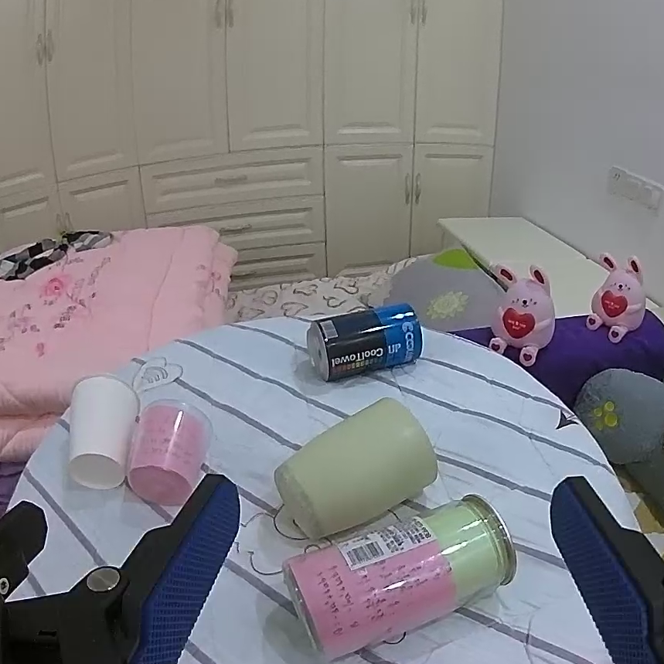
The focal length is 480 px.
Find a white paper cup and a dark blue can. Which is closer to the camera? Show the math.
White paper cup: at (98, 432), depth: about 33.9 cm
Dark blue can: at (365, 343), depth: about 48.0 cm
Compare the depths: 33.9 < 48.0
Closer to the camera: white paper cup
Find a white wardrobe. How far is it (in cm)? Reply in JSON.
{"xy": [240, 61], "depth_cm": 155.8}
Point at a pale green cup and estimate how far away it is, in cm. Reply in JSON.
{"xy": [357, 468], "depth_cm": 32.1}
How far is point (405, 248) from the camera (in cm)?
218.5
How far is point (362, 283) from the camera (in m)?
1.692
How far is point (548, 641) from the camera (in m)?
0.257
